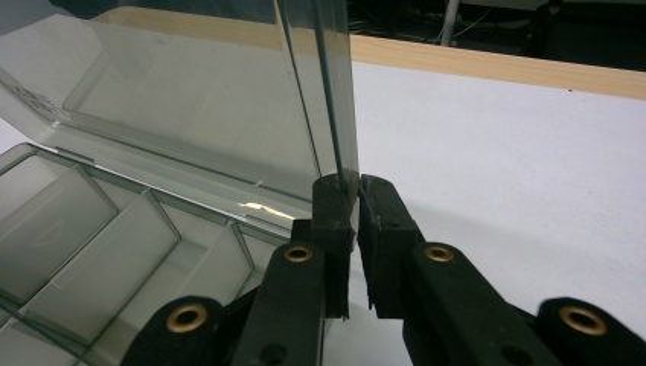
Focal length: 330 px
- I need the actual distance from pixel x=465, y=217 to pixel x=549, y=77, not the on-screen one. In metres, please. A rough figure will do.
= 0.21
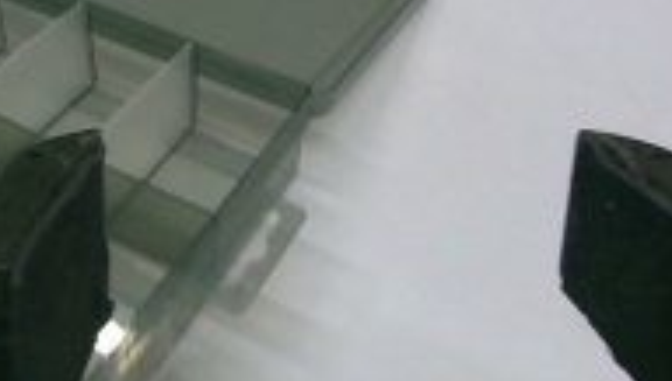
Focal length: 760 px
- I need the actual distance from pixel x=141, y=193 to pixel x=502, y=221, not the on-screen one. In metres, please. A rough figure will do.
= 0.13
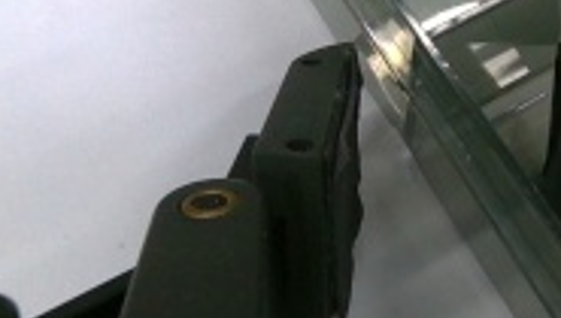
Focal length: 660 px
- I need the actual distance from pixel x=62, y=222 to pixel x=335, y=74, not the on-screen one. In metres, please. A rough figure will do.
= 0.05
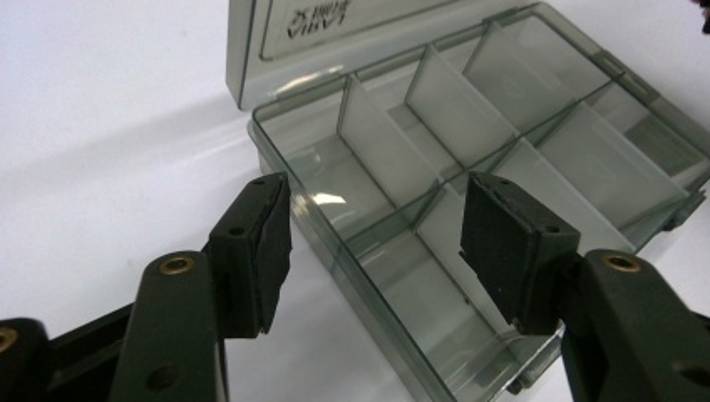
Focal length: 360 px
- I need the actual distance from pixel x=315, y=205 to pixel x=610, y=144, not the on-screen one. In metres, please. A rough figure will do.
= 0.15
